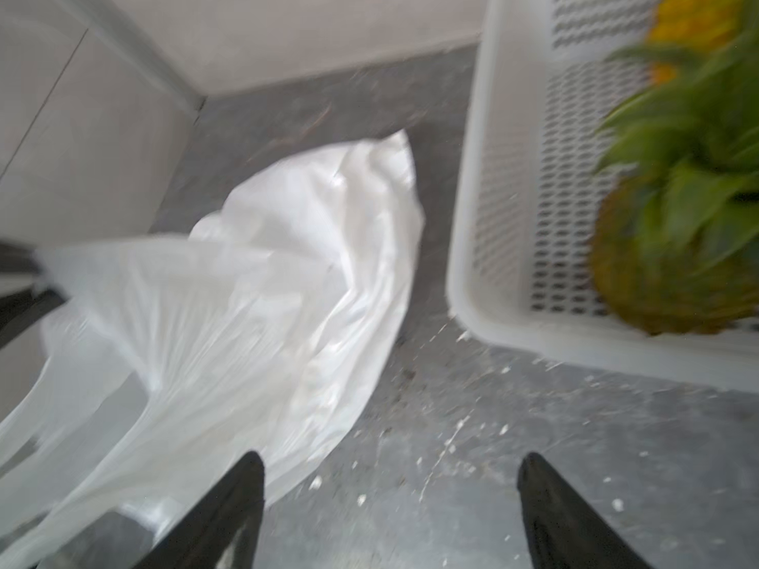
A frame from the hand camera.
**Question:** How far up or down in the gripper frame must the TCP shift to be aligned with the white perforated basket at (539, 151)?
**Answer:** 3.3 centimetres up

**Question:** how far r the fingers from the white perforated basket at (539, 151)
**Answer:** 33.8 centimetres

